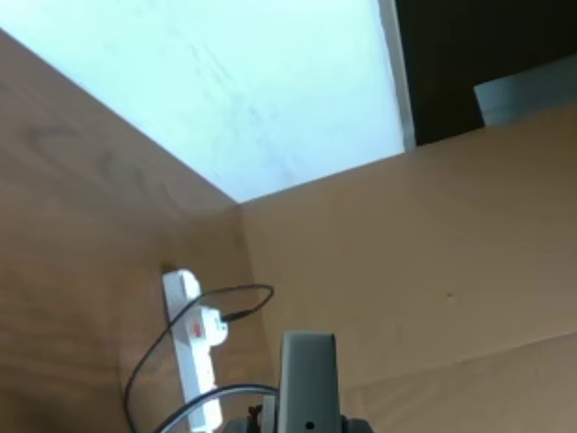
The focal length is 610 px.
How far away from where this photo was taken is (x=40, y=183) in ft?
1.96

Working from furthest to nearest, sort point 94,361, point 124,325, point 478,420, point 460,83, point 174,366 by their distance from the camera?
1. point 460,83
2. point 478,420
3. point 174,366
4. point 124,325
5. point 94,361

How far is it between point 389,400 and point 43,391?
683mm

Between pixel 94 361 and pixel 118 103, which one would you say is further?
pixel 118 103

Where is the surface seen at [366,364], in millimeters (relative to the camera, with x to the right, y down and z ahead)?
(141, 266, 1075)

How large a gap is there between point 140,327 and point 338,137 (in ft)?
1.65

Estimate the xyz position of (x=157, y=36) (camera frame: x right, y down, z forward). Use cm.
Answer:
(-14.2, -19.6, 67.6)

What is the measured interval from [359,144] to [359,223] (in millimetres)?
152

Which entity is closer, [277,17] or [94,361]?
[94,361]

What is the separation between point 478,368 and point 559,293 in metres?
0.19

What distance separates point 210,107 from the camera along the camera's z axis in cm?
85.5

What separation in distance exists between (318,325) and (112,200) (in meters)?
0.52

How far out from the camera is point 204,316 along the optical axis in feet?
2.53

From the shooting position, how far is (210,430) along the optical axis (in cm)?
77.5

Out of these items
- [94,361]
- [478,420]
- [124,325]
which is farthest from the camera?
[478,420]

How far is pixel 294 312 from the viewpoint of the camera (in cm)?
113.6

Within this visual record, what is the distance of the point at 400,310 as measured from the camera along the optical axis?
3.559 ft

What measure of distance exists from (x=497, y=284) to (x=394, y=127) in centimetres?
32.9

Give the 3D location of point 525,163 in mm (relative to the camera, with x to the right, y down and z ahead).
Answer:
(428, -96, 1078)

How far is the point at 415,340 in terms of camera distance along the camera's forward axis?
106.5 cm

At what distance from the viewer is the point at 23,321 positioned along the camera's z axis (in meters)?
0.51

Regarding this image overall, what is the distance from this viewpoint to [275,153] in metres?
1.06
